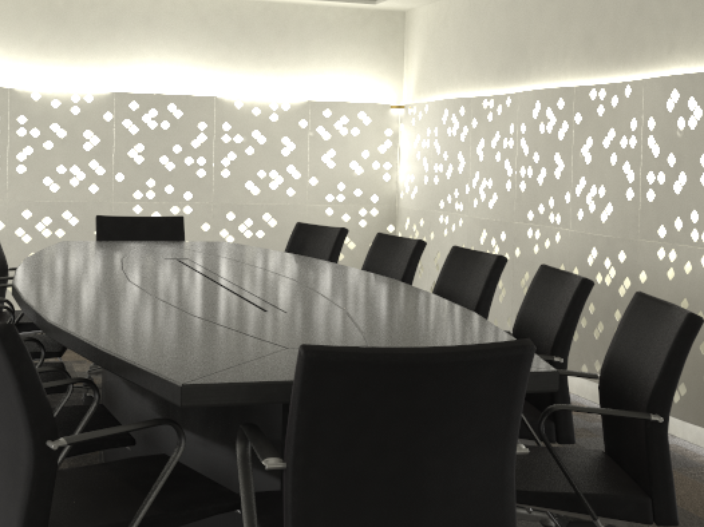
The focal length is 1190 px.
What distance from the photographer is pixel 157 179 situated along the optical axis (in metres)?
7.16

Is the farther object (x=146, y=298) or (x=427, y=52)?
(x=427, y=52)

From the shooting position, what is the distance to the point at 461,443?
6.71 ft

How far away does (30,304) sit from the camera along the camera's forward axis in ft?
10.3

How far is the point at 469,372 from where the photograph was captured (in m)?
1.99

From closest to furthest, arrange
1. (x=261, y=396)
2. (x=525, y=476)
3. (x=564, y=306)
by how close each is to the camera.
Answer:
(x=261, y=396) → (x=525, y=476) → (x=564, y=306)

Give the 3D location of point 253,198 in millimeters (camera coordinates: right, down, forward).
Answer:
(-603, -401, 7308)

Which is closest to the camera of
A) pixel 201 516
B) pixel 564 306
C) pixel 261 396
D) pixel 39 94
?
pixel 261 396

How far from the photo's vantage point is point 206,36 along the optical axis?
7290 mm

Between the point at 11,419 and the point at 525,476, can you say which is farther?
the point at 525,476

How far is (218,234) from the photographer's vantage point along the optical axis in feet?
23.9

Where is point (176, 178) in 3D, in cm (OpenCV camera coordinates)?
(-106, -52, 719)

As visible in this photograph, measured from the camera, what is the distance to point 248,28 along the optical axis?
736cm

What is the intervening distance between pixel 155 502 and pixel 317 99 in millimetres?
5414

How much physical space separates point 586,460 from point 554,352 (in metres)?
0.48

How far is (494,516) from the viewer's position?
209cm

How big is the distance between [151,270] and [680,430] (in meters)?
2.13

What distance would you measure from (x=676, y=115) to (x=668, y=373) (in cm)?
225

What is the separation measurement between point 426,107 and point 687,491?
12.7 feet

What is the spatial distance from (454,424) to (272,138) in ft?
17.9

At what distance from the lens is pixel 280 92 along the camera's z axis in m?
7.46

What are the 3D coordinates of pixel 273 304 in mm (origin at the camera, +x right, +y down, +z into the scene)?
(-211, 109, 3235)

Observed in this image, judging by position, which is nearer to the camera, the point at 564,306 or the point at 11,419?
the point at 11,419
